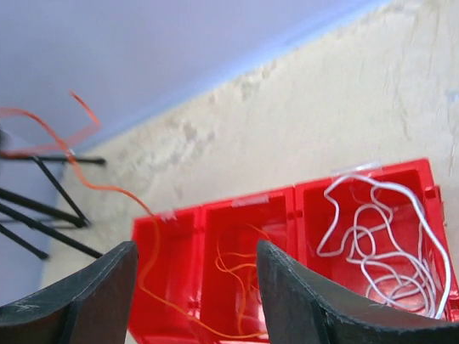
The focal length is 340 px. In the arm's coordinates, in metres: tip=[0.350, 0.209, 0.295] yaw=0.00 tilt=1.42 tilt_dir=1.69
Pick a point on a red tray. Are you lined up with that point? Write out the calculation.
Red tray: at (294, 216)
Going straight down, the gripper lands at: (363, 328)
Offset right in the picture ≈ -0.021 m
Offset up in the picture ≈ 0.102 m
Picture right, in the arm's axes = (cos(yaw), sin(yaw)) = (cos(0.00), sin(0.00)) = (1.000, 0.000)
Picture up, in the arm's axes = (-sin(yaw), cos(yaw)) = (0.000, 1.000)
Move = offset right × picture right + offset up × picture up = -0.021 × (1.000, 0.000) + 0.102 × (0.000, 1.000) = (-0.021, 0.102) m
Goal = tip + move = (0.350, 0.209) + (-0.021, 0.102) = (0.329, 0.311) m
Length of the move = √((-0.021)² + 0.102²) = 0.104 m
Lined up (within 0.02 m)? 0.104 ≥ 0.02, so no
